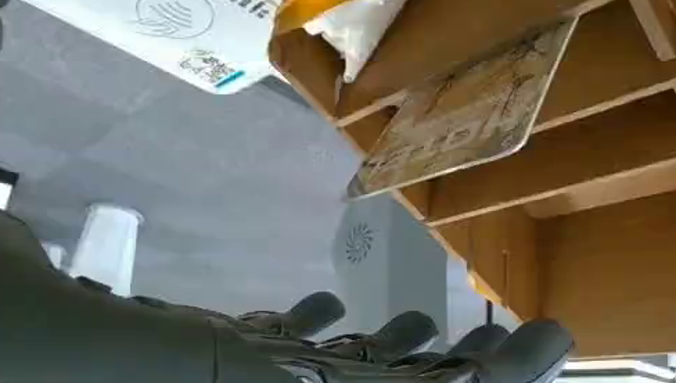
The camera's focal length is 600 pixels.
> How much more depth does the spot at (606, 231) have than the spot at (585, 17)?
79 millimetres
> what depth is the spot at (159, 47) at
254 millimetres
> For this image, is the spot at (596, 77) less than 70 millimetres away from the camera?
no
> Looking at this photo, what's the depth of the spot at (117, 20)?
240 millimetres
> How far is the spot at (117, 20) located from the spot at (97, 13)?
7 millimetres
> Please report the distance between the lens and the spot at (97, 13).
237 millimetres
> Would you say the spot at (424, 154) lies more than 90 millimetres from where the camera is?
yes
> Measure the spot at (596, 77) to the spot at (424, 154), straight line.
54 millimetres
